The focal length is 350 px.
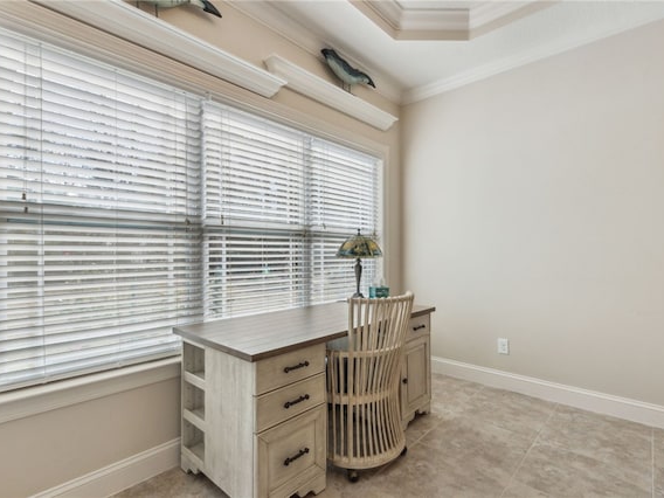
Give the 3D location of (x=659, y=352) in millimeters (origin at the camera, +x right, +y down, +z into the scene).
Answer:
(2118, 669, 2310)

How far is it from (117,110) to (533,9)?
8.80 ft

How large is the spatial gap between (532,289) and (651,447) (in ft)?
3.74

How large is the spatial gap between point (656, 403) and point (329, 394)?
2.19 m

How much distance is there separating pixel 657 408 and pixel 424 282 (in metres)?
1.78

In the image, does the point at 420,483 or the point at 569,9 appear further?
the point at 569,9

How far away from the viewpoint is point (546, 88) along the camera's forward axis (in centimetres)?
275

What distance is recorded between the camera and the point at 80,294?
1.57m

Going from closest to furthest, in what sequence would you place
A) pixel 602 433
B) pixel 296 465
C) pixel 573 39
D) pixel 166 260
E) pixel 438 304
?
pixel 296 465 < pixel 166 260 < pixel 602 433 < pixel 573 39 < pixel 438 304

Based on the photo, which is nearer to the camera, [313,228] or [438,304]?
[313,228]

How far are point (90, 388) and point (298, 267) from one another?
1.44 metres

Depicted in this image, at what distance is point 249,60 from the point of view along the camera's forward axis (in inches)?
87.5

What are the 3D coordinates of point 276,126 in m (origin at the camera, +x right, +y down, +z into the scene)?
(-0.39, -0.85, 2.42)

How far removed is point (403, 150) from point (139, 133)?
2.55 m

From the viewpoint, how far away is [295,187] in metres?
2.59

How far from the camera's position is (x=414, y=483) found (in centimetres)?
170

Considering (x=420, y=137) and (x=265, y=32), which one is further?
(x=420, y=137)

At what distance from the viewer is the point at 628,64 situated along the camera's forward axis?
2423 mm

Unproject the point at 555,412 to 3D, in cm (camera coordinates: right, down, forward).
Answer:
(157, 114, 249)

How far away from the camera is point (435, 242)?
335cm

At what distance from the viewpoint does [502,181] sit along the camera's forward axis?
2954mm

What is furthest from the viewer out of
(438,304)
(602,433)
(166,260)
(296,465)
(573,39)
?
(438,304)

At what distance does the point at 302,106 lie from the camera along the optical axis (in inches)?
100
